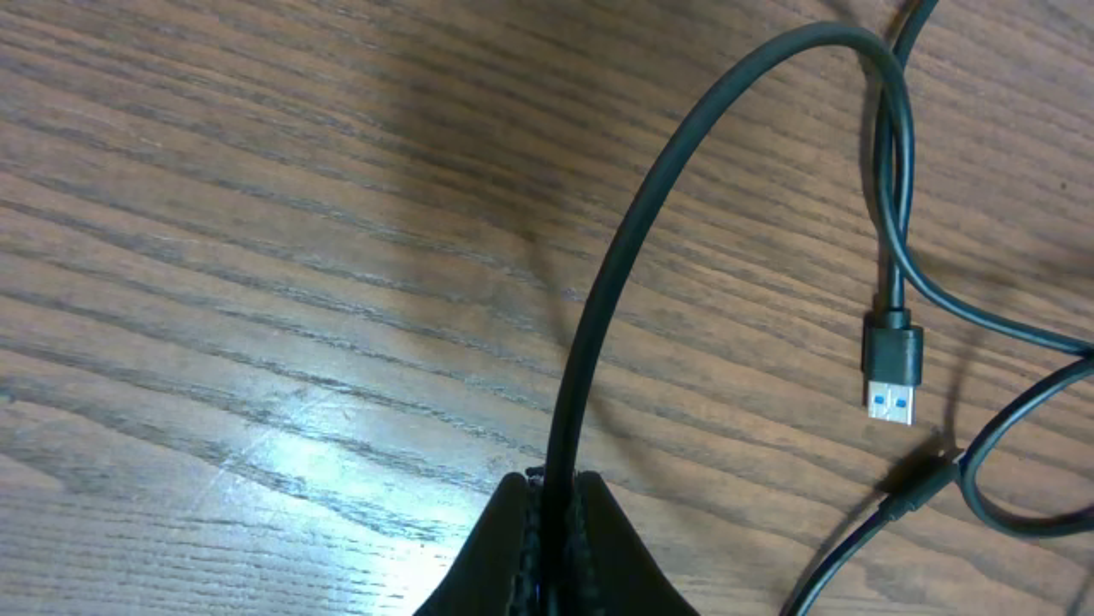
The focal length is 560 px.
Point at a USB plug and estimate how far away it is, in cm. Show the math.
Position in the image: (894, 336)
Opposite edges: (893, 310), (893, 420)
Size in pixels = 420 - 310 = 110 px
True size ≈ 3.5 cm
Distance = focal length · true size / size in pixels = 560 · 3.5 / 110 = 17.8 cm
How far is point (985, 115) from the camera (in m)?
0.164
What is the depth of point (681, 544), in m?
0.173
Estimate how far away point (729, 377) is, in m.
0.165
